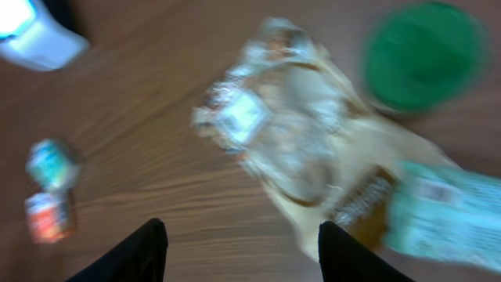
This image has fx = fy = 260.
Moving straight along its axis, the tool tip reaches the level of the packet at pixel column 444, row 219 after 3 in.
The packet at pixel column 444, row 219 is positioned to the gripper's right.
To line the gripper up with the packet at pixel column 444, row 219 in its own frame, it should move 6 in right and 3 in down.
